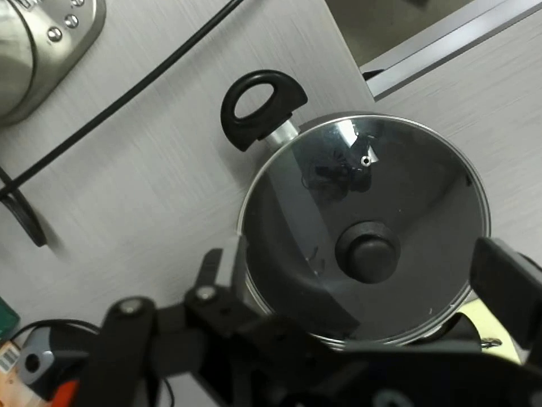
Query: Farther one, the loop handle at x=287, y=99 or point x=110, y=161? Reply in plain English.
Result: In terms of distance to the camera, between the loop handle at x=287, y=99 and point x=110, y=161 the larger belongs to point x=110, y=161.
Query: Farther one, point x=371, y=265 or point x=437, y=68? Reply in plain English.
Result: In terms of distance to the camera, between point x=371, y=265 and point x=437, y=68 the larger belongs to point x=437, y=68.
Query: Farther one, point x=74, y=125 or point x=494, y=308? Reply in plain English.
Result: In terms of distance to the camera, between point x=74, y=125 and point x=494, y=308 the larger belongs to point x=74, y=125.
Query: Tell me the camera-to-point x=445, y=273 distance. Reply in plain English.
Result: Measured from the camera, point x=445, y=273 is 42.4 cm away.
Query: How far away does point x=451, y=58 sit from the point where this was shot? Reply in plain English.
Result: Relative to the camera, point x=451, y=58 sits at a depth of 46.2 cm.
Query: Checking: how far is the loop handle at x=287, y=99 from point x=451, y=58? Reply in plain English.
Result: The segment joining the loop handle at x=287, y=99 and point x=451, y=58 has a length of 21.6 cm.
